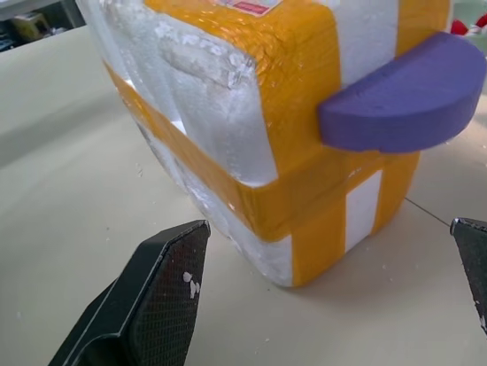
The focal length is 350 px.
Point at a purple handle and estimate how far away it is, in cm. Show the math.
Position in the image: (403, 84)
Opposite edges: (339, 148), (485, 60)
Apparent span = √((485 - 339)² + (148 - 60)²) = 170 px
True span ≈ 8.5 cm
Depth = focal length × true span / apparent span = 350 × 8.5 / 170 = 17.5 cm
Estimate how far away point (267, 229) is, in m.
0.207
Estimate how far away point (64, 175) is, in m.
0.425
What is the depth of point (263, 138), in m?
0.154
